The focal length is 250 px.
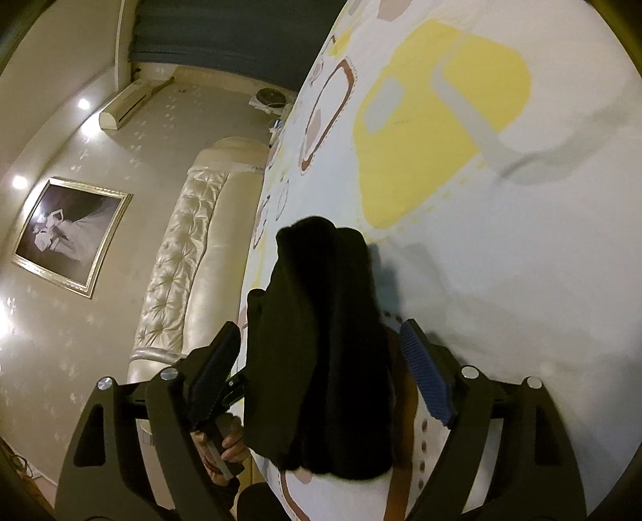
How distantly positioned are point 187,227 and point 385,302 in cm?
147.4

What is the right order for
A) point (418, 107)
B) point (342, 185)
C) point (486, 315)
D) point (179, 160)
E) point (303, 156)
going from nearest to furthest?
1. point (486, 315)
2. point (418, 107)
3. point (342, 185)
4. point (303, 156)
5. point (179, 160)

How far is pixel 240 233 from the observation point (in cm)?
134.5

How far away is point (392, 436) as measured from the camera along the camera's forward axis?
112mm

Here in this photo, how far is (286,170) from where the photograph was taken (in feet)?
2.462

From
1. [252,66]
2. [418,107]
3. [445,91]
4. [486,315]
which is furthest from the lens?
[252,66]

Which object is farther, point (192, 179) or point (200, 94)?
point (200, 94)

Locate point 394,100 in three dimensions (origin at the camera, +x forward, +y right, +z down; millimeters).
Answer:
(193, 70, -150)

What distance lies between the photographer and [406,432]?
105 mm

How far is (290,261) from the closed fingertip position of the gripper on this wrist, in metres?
0.042

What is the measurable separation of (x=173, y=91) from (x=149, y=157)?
1283mm

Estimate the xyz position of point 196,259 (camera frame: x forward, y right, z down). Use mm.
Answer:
(1244, -688, 8)

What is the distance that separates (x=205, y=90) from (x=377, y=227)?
330.3 centimetres

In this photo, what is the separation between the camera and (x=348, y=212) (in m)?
0.245

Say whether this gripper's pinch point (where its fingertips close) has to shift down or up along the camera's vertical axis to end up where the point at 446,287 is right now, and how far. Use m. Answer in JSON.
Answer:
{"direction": "up", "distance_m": 0.022}

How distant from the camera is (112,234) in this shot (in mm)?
1315

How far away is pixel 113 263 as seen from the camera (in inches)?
49.67

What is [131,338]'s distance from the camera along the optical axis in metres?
1.139

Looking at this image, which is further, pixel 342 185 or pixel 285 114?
pixel 285 114

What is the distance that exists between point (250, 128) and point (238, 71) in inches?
35.65

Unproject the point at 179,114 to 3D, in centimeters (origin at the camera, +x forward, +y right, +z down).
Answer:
(200.7, -152.3, -155.9)

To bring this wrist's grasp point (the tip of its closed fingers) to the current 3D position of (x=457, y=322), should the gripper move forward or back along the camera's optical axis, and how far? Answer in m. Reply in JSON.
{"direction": "back", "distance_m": 0.028}

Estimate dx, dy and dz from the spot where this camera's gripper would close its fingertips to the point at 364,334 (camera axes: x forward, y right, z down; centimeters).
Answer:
(0.4, 2.4, 0.6)

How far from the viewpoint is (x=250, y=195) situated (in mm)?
1477

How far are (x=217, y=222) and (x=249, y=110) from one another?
68.41 inches

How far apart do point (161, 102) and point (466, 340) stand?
3.240 meters
